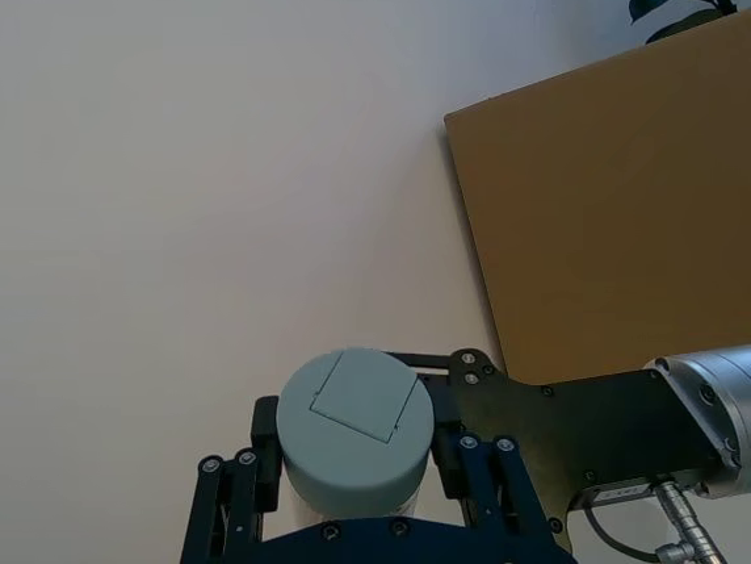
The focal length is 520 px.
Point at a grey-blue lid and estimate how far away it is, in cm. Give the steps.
Location: (355, 409)
Opposite edges: (278, 433), (432, 433)
Span in pixels = 432 − 278 = 154 px
Real span ≈ 4.9 cm
Depth = focal length × real span / span in pixels = 520 × 4.9 / 154 = 16.5 cm
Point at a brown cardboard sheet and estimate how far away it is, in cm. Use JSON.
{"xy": [603, 172], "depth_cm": 72.7}
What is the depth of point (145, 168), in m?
0.50
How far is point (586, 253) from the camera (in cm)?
77.2
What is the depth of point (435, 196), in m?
0.86
